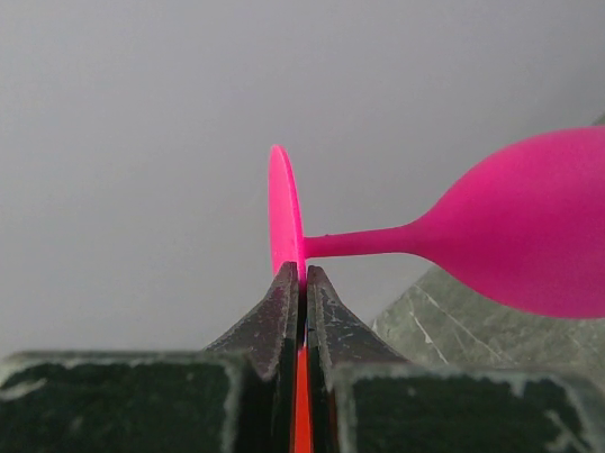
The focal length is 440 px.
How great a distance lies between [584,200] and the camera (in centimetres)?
15.1

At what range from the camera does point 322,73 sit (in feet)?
1.549

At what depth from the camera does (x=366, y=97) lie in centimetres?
50.2

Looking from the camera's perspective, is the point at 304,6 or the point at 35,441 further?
the point at 304,6

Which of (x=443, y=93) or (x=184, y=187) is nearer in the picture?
(x=184, y=187)

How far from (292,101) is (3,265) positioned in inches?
14.25

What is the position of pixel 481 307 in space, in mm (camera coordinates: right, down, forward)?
(247, 111, 602)

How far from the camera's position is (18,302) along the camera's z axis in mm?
508

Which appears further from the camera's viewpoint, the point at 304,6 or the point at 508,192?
the point at 304,6

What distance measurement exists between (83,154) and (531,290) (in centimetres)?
42.7

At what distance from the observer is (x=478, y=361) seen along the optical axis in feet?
1.865

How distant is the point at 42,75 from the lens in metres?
0.397

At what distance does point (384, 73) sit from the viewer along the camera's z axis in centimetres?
49.3

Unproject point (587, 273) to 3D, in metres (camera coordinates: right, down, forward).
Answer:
(0.101, 0.017, 0.154)

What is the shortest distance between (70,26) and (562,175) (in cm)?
40.8

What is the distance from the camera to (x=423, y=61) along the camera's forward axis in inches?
19.60

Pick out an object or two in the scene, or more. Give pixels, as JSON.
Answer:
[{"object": "pink glass", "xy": [558, 227]}]

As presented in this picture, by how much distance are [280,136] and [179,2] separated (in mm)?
168
